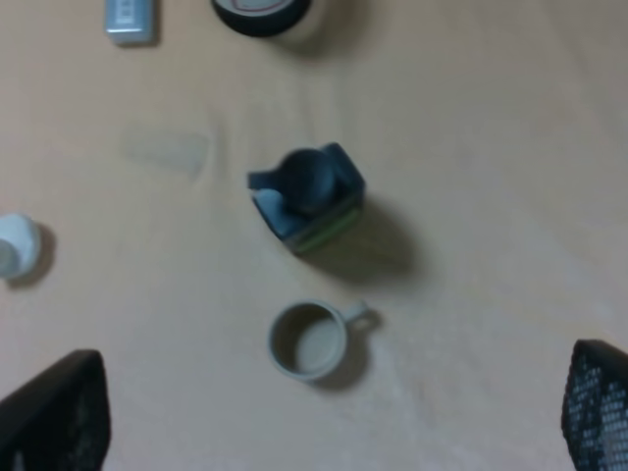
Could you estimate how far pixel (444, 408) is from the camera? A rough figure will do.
42 centimeters

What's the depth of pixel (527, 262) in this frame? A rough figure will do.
43 centimeters

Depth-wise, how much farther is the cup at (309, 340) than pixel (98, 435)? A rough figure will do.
31 centimeters

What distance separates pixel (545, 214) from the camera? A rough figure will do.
44 centimeters

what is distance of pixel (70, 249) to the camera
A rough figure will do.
45 centimeters

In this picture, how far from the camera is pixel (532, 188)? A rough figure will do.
44 centimeters

